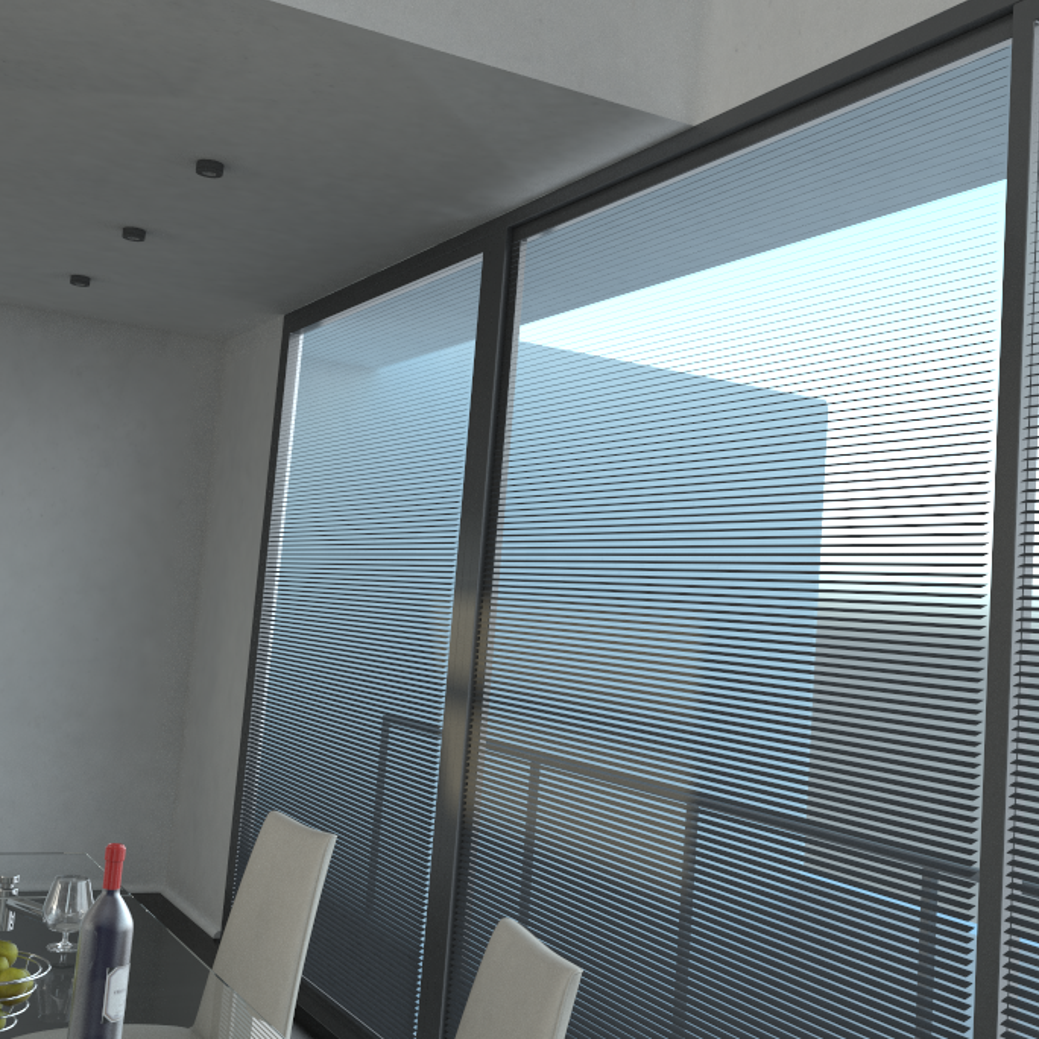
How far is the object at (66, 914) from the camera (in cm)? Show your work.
Edge pixels: (77, 876), (51, 952)
Physical size: about 15.8 cm
Apparent size = sqrt((77 - 51)^2 + (952 - 876)^2) = 80 px
Focal length: about 1350 px
Distance = focal length * physical size / apparent size = 1350 * 15.8 / 80 = 266.6 cm
